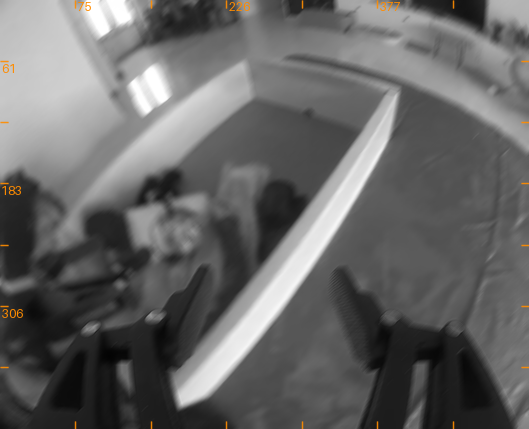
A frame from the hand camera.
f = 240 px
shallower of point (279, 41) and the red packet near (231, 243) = red packet near (231, 243)
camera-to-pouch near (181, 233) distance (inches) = 8.5
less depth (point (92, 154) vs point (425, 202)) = point (425, 202)
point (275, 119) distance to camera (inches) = 15.9
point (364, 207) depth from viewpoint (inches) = 11.9
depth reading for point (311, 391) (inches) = 7.7
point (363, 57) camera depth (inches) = 64.1
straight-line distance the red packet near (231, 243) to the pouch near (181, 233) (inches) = 2.0
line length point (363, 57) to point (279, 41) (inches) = 41.4
